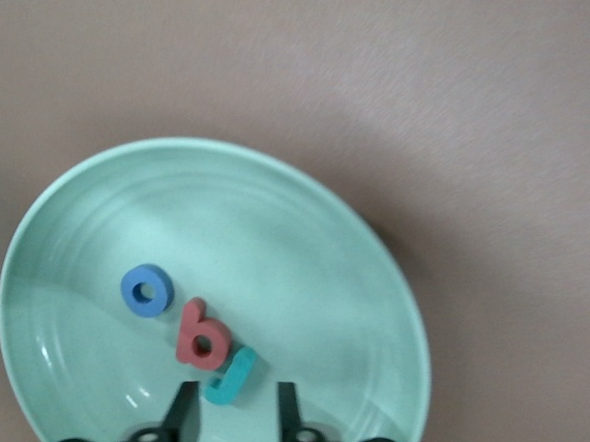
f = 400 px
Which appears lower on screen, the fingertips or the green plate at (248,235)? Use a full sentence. In the picture, the fingertips appear lower than the green plate at (248,235).
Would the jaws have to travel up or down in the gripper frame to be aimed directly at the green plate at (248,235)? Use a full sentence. In the gripper's frame, pointing straight at the green plate at (248,235) requires the gripper to move up.
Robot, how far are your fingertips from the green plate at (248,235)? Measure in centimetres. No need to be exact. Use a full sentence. The gap between the jaw tips and the green plate at (248,235) is about 7 cm.
